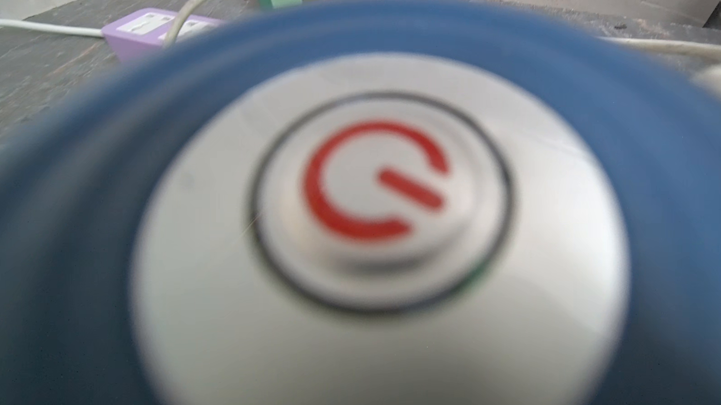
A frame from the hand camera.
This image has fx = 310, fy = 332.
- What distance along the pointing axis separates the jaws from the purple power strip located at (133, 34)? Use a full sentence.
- Depth-wise, along the approach, the purple power strip located at (133, 34) lies in front of the fingers by 19.3 centimetres.
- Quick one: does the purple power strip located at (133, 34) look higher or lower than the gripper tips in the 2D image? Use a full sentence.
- In the 2D image, the purple power strip located at (133, 34) appears higher than the gripper tips.
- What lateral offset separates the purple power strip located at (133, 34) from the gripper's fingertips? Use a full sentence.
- Laterally, the purple power strip located at (133, 34) lies away from the gripper tips by 20.2 centimetres left.
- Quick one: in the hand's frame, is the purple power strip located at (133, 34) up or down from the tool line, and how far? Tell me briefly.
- Go 7.5 centimetres up.
